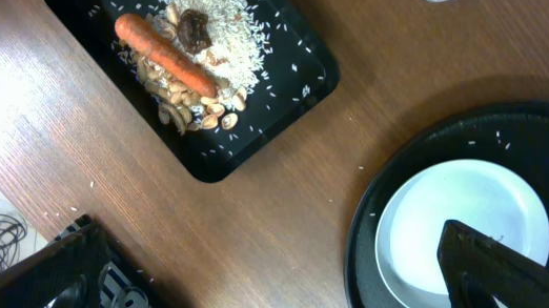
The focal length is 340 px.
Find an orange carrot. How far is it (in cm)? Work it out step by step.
Pixel: (136, 33)
Endpoints: (119, 19), (215, 96)
Span in the image = sqrt((215 - 119)^2 + (96 - 19)^2) = 123 px
True span: about 12.1 cm
Depth = focal length * true span / span in the image = 340 * 12.1 / 123 = 33.4 cm
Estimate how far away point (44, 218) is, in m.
0.400
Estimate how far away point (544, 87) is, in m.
0.369
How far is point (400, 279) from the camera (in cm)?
39.2
